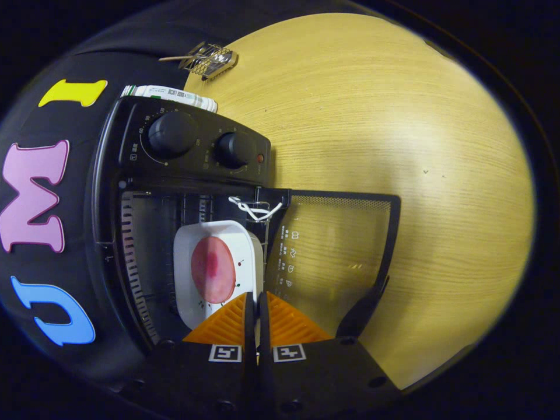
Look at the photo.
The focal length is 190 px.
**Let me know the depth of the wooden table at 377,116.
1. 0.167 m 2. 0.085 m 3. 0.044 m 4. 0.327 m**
1. 0.167 m

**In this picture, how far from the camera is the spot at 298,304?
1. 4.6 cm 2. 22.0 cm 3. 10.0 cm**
2. 22.0 cm

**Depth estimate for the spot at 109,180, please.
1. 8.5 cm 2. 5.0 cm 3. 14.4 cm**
1. 8.5 cm

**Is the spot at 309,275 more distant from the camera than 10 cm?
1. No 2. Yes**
2. Yes

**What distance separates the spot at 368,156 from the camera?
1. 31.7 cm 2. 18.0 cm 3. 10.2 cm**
2. 18.0 cm

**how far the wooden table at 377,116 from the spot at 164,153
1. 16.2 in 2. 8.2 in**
2. 8.2 in

